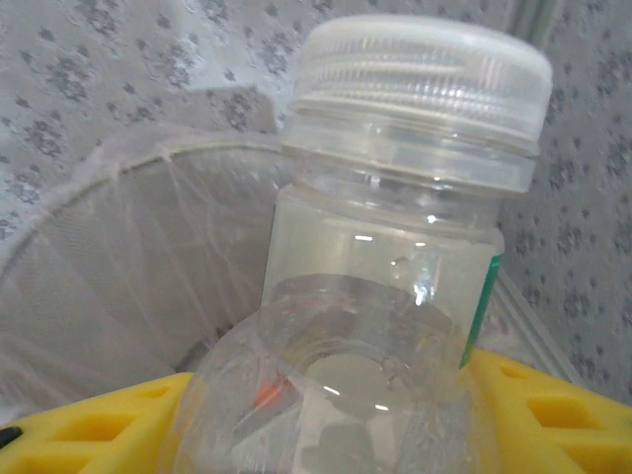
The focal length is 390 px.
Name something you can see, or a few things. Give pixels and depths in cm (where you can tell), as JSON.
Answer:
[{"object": "bin", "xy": [118, 257], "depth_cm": 34.2}, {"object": "clear bottle", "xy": [395, 247]}]

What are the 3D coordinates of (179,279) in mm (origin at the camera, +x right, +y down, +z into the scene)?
(-147, 45, 411)

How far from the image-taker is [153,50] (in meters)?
0.422

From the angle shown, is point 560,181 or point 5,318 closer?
point 5,318

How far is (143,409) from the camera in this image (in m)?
0.071

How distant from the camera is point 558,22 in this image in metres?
0.451

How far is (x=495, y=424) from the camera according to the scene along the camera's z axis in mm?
64

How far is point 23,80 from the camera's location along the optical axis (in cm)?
41.3

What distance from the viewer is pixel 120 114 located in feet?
1.514

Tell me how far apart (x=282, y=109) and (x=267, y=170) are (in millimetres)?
200

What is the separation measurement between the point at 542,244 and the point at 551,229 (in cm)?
3.1

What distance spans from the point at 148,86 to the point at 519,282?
0.601 m

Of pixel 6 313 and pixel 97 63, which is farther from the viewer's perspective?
pixel 97 63

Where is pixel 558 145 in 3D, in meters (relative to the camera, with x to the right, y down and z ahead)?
(0.306, -0.117, 0.485)

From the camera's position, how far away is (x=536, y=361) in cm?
49.1

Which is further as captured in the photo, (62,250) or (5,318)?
(62,250)

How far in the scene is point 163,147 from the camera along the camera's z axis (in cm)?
33.5

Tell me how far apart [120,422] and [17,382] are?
20.4 cm
